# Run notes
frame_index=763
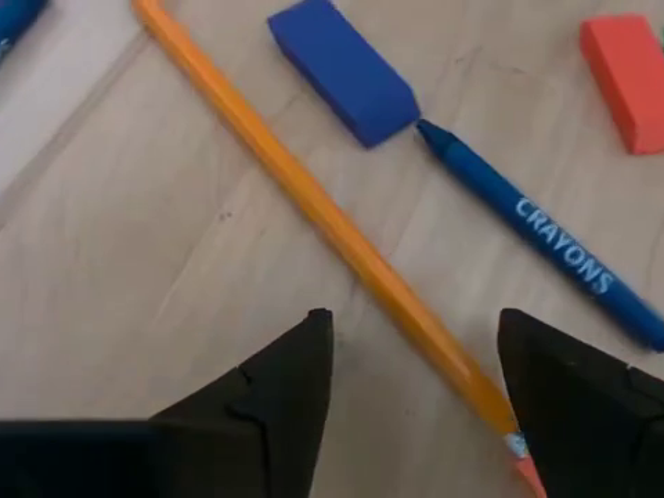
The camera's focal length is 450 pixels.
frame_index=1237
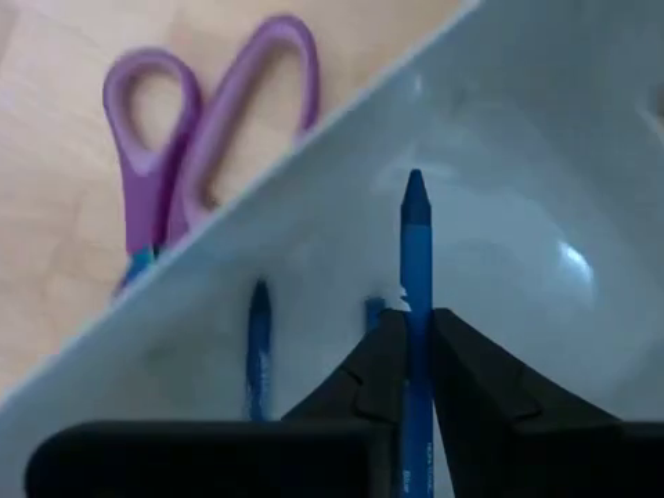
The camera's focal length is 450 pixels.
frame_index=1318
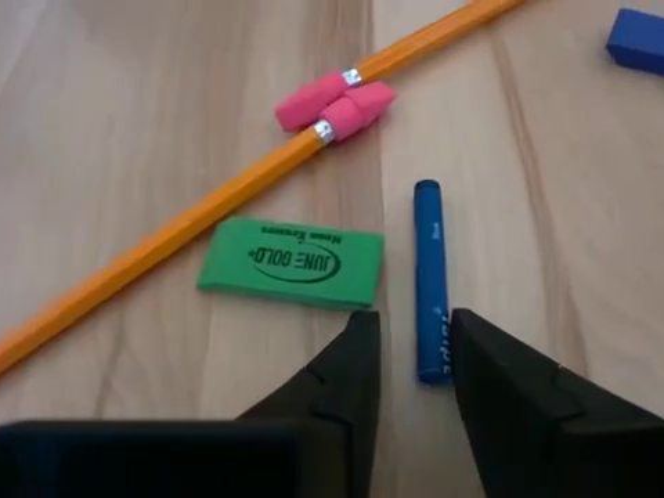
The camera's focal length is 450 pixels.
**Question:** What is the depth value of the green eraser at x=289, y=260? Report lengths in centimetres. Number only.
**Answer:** 10.8

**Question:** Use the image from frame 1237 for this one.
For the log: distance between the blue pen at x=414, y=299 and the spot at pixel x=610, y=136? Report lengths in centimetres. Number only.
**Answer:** 12.6

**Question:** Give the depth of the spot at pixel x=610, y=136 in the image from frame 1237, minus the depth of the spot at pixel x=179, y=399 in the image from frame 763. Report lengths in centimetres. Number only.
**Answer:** 5.6

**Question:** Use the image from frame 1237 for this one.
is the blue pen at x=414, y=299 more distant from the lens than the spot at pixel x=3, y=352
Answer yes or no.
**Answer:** no

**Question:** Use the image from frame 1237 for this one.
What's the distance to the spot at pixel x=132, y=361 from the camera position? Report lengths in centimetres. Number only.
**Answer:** 17.4

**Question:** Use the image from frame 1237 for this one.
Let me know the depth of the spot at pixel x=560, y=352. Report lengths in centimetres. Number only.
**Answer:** 17.1

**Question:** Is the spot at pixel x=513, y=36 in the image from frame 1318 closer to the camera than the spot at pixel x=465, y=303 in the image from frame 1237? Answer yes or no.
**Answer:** yes

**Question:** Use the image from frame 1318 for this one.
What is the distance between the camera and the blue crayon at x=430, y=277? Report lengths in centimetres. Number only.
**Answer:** 10.3

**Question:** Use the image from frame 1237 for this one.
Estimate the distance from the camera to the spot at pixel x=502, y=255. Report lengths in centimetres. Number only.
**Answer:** 17.1

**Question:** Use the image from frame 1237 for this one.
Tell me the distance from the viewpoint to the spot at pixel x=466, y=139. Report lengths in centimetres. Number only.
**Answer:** 17.1

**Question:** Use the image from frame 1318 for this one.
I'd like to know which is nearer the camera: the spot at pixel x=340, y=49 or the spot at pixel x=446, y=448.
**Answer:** spot at pixel x=446, y=448

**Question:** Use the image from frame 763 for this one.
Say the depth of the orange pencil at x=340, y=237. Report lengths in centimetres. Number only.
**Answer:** 12.0

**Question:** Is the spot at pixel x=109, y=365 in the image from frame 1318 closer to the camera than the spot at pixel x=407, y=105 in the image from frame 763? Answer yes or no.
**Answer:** yes

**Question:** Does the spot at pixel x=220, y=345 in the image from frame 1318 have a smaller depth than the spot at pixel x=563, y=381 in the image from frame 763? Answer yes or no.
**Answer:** no

